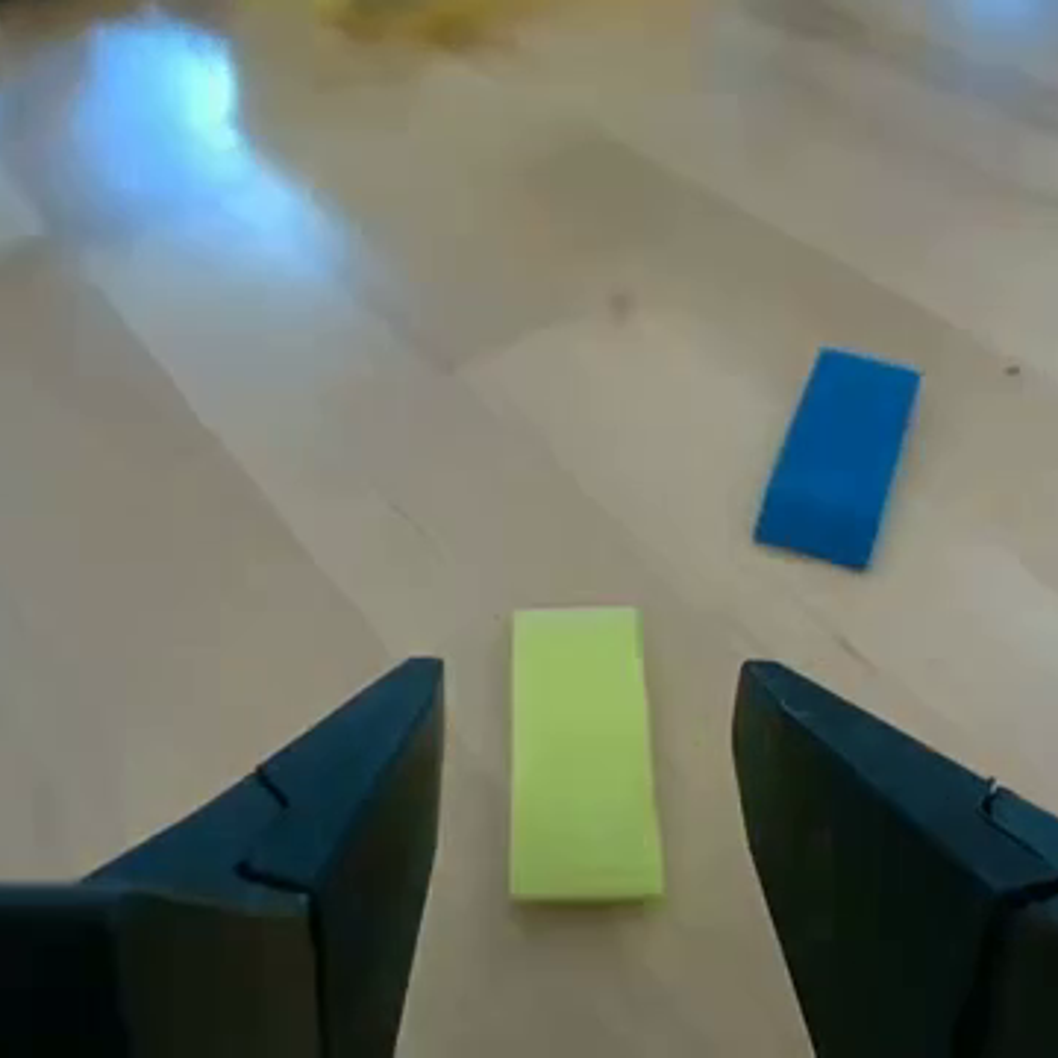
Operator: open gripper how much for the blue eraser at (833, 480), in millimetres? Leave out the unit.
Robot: 20
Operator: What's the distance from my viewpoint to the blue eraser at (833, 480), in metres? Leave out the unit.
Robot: 0.167
